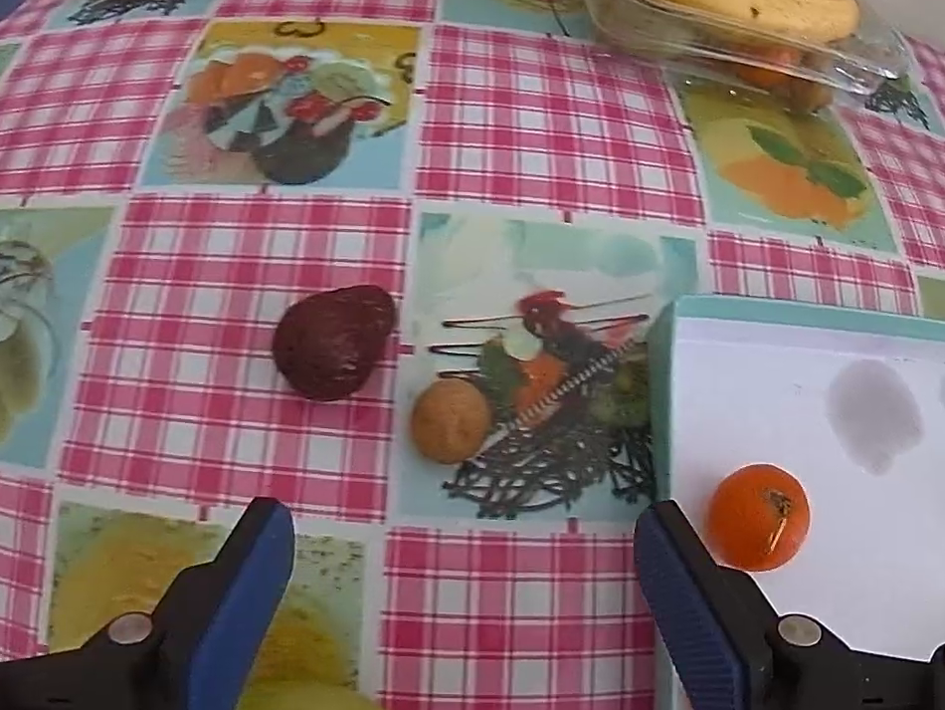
1. Which is bigger in real life, the small brown fruit at (450, 422) or the dark wrinkled fruit at (328, 341)?
The dark wrinkled fruit.
2. which way would the dark wrinkled fruit at (328, 341) have to go, left or right, to be in the middle of the frame horizontally?
Right.
3. What is the camera-frame offset (left/right, up/down, forward/back) of the dark wrinkled fruit at (328, 341) relative to the small brown fruit at (450, 422)?
Left by 3.7 cm, up by 2.5 cm, forward by 0.1 cm.
